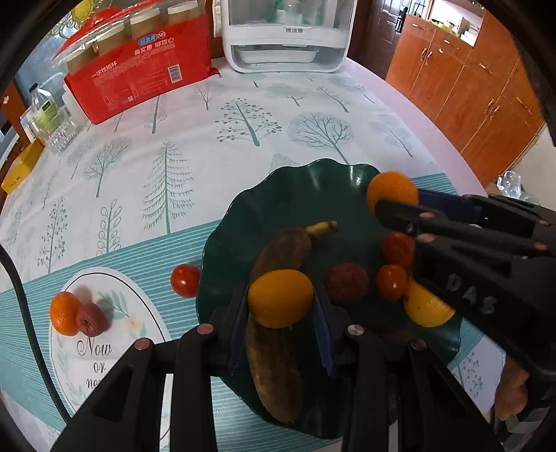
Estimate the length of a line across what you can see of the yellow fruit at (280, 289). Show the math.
True span ≈ 3.1 cm
Edge pixels: (280, 269), (280, 328)
Span in pixels = 328 − 269 = 59 px
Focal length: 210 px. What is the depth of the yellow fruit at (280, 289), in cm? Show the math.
Depth = focal length × true span ÷ span in pixels = 210 × 3.1 ÷ 59 = 11.0 cm
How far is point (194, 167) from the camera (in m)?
0.223
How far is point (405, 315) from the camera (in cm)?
14.9
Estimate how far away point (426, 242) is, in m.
0.059
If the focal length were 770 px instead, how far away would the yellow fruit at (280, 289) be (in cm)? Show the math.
Depth = focal length × true span ÷ span in pixels = 770 × 3.1 ÷ 59 = 40.5 cm
